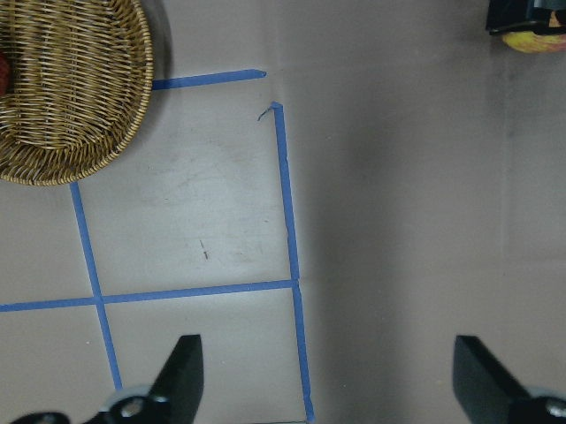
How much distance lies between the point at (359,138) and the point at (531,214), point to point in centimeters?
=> Roughly 21.1 centimeters.
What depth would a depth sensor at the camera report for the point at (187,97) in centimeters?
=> Roughly 43.4 centimeters.
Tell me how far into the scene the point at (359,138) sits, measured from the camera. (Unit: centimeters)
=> Roughly 44.0 centimeters.
